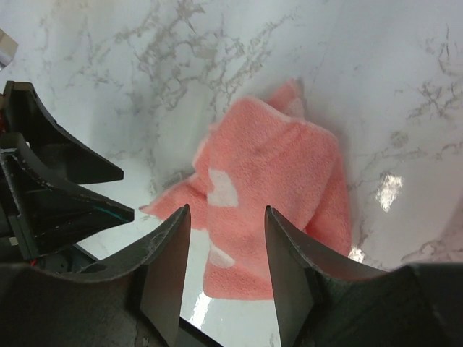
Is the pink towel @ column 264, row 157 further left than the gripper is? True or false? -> False
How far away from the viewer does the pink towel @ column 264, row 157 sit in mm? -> About 222 mm
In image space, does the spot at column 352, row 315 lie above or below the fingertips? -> Below
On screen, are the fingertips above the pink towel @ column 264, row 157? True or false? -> False
